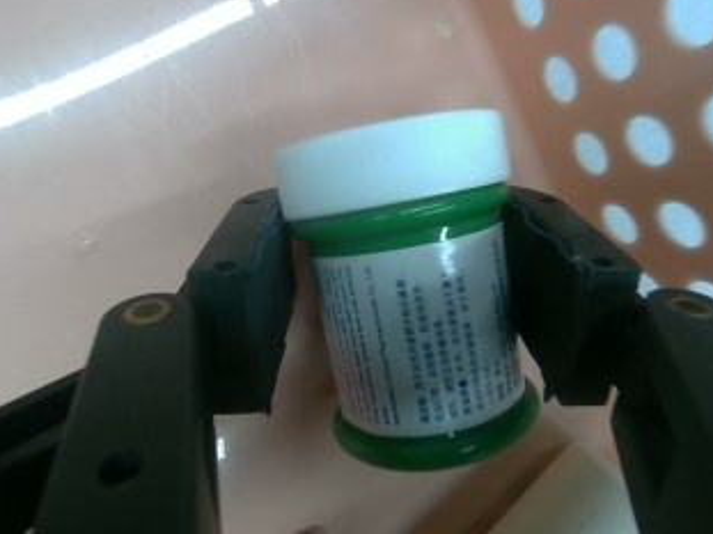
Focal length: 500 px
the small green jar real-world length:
56 mm
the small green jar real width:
32 mm
